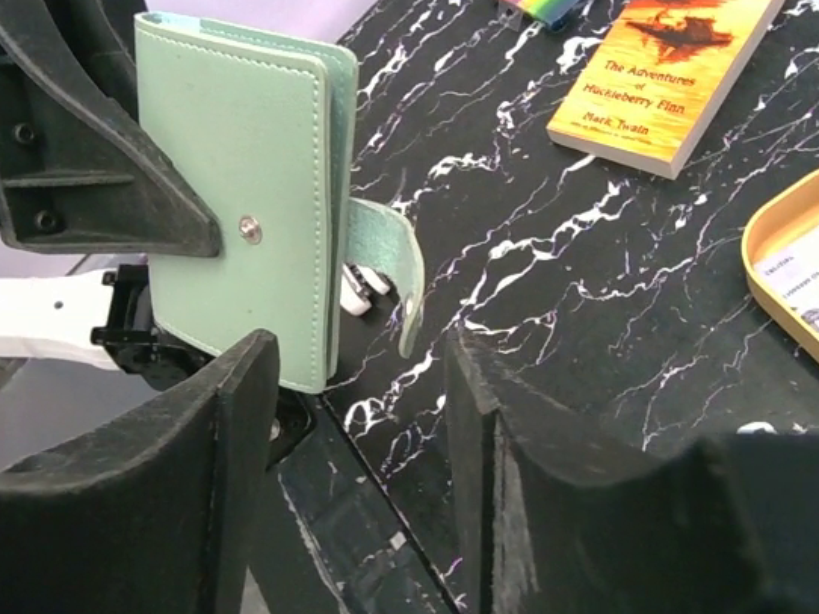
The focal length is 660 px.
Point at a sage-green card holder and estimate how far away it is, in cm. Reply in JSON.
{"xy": [247, 91], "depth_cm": 16.8}
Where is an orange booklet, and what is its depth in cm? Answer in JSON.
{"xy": [673, 53], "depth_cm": 49.1}
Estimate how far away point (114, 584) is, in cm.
6.0
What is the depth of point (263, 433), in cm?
13.1
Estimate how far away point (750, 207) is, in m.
0.434
